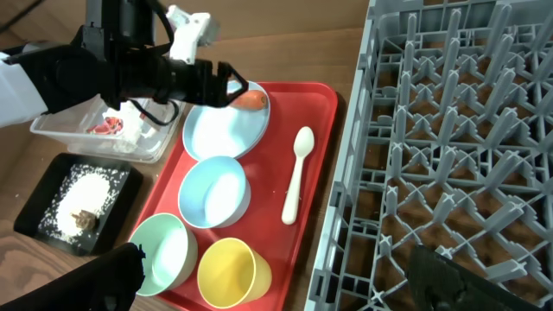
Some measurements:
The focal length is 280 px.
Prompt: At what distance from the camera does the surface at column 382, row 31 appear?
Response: roughly 467 millimeters

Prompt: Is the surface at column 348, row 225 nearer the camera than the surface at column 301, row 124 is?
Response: yes

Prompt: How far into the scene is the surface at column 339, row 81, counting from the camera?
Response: roughly 500 millimeters

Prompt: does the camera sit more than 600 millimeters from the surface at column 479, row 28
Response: no

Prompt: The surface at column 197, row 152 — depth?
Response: roughly 527 millimeters

